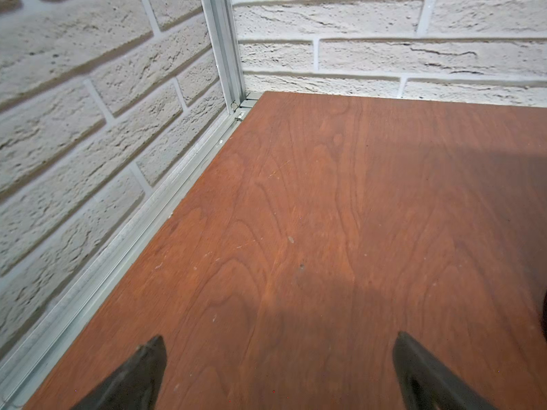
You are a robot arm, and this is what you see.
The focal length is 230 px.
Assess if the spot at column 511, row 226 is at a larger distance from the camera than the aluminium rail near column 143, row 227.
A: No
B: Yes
A
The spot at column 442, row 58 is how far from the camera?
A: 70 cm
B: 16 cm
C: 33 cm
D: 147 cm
C
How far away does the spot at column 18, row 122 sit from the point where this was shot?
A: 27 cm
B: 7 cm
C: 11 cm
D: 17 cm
D
